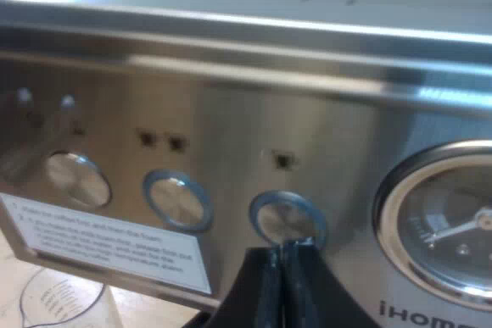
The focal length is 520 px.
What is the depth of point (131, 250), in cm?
15.5
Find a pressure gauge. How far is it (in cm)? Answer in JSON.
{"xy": [459, 222], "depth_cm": 11.0}
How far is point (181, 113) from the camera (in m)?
0.115
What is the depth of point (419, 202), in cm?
10.9
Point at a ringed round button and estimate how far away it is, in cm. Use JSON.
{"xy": [282, 216], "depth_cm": 12.4}
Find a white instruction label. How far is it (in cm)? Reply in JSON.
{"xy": [164, 256], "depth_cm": 15.1}
